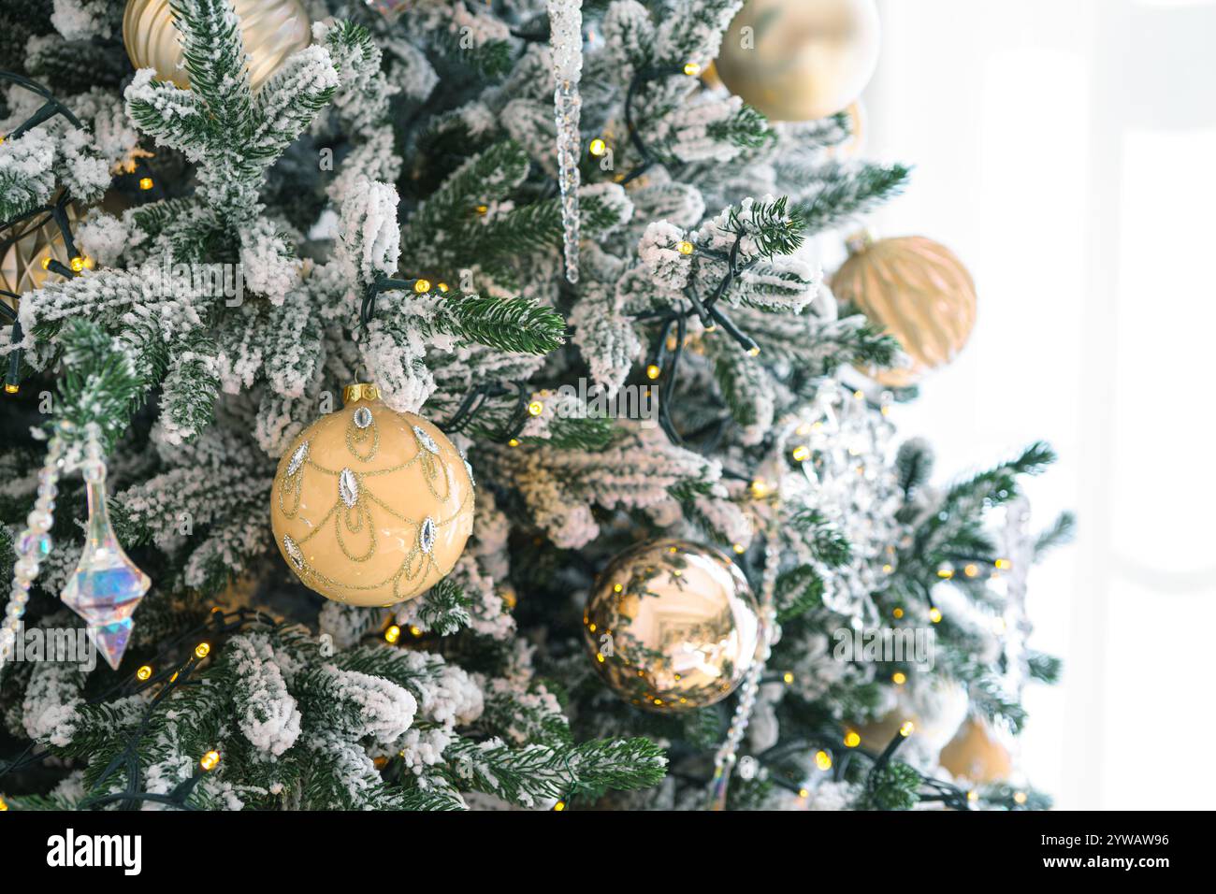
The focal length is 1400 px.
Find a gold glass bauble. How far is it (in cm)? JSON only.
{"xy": [372, 504], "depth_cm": 57.6}
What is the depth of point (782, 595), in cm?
74.1
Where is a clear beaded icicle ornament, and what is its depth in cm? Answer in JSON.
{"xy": [104, 569], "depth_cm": 50.4}
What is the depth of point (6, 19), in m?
0.657
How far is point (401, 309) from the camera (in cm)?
57.1
